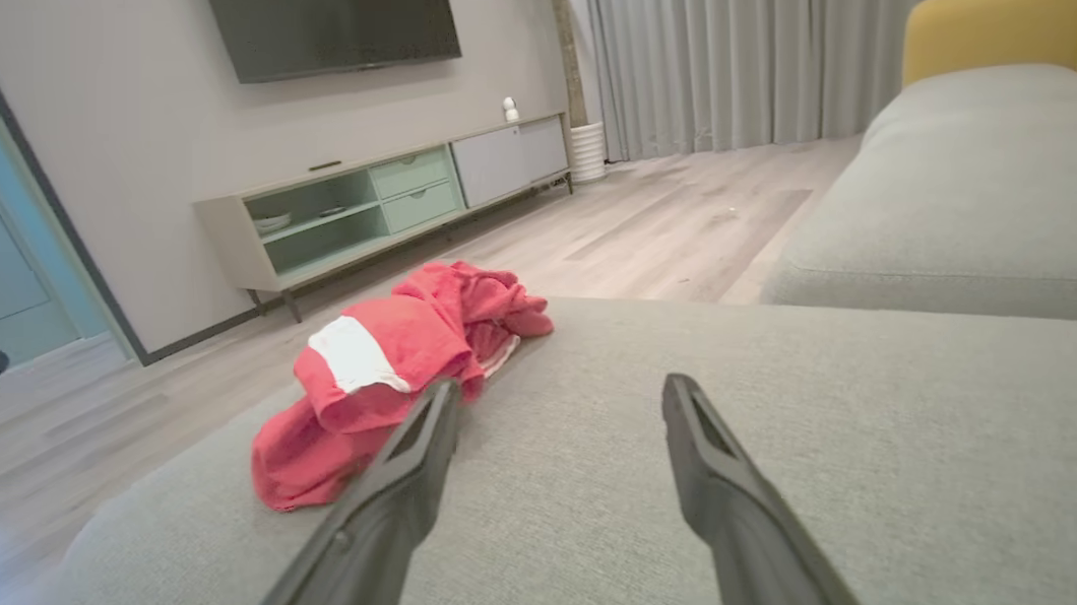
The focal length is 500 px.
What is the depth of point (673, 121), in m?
3.702
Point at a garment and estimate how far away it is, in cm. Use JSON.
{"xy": [420, 335], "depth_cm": 33.5}
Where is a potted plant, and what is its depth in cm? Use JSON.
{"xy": [587, 132], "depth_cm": 329.3}
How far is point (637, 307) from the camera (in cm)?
49.0
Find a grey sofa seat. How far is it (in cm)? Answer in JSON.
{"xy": [1012, 208], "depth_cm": 53.8}
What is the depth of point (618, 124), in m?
3.949
